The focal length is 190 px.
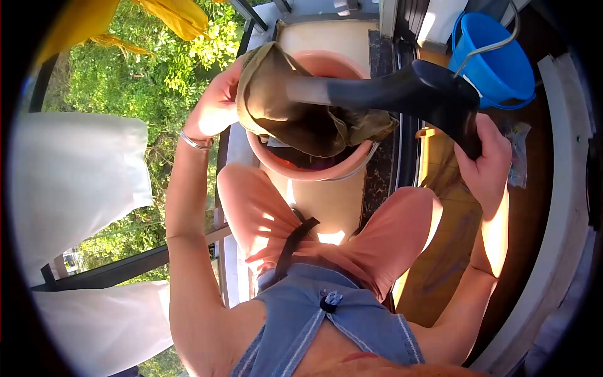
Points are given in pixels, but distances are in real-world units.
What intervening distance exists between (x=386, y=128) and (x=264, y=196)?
343 mm

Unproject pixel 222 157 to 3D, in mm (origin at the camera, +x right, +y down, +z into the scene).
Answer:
(-293, -86, 628)

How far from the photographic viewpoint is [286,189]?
774 mm

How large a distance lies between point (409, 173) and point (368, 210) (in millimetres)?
202

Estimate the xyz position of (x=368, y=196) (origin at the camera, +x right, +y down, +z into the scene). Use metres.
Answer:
(0.226, 0.049, 0.680)

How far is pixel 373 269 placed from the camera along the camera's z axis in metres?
0.408

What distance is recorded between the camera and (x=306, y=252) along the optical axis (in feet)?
1.455

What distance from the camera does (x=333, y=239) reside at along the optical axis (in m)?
0.724

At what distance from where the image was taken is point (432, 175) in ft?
1.997

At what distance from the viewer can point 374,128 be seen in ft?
1.189

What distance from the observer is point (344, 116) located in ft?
1.277

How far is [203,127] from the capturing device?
197 millimetres

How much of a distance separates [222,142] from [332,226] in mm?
522

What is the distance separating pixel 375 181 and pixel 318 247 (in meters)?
0.353

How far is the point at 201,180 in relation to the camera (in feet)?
0.814

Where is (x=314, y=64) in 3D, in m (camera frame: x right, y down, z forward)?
(0.019, -0.287, 0.409)
